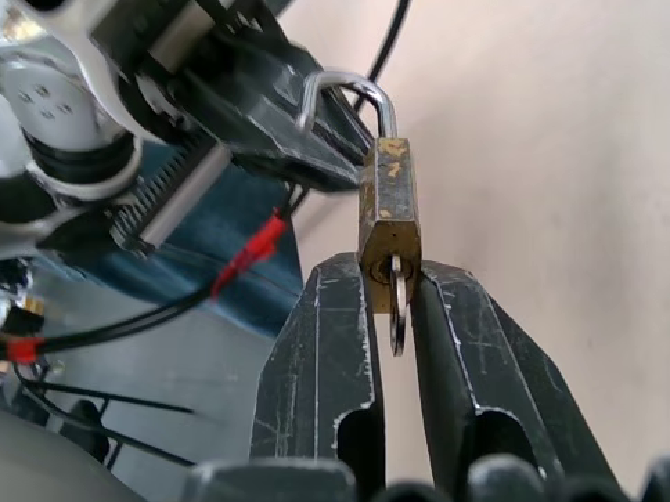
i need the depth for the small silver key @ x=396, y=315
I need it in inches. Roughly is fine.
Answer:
Roughly 3 in from the viewpoint.
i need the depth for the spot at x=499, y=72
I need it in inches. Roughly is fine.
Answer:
Roughly 11 in from the viewpoint.
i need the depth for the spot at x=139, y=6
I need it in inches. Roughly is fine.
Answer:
Roughly 6 in from the viewpoint.
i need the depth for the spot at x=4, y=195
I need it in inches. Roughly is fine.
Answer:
Roughly 12 in from the viewpoint.
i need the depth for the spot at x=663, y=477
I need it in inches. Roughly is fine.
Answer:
Roughly 2 in from the viewpoint.
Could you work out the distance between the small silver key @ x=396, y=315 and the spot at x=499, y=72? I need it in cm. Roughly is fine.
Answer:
They're about 23 cm apart.
